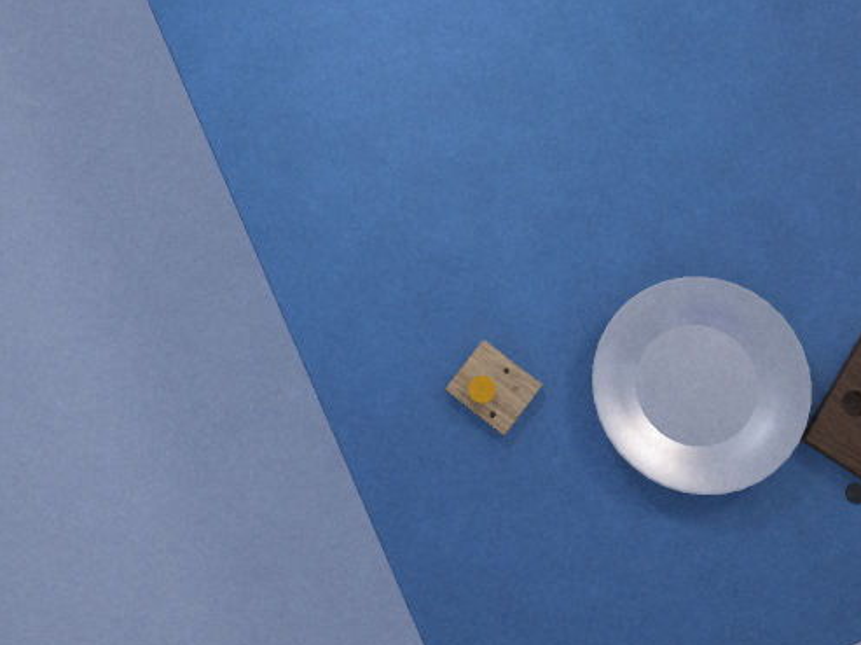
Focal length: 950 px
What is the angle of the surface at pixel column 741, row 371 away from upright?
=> 90°
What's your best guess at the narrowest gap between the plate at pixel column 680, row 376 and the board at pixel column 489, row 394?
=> 48 mm
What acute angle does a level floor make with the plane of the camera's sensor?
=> 9°
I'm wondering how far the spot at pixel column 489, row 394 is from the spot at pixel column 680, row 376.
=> 189 mm
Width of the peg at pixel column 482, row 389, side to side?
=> 26 mm
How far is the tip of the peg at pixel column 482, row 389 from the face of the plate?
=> 10 mm
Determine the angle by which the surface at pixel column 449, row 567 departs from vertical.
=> 90°
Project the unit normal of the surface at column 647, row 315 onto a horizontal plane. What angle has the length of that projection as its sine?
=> 28°
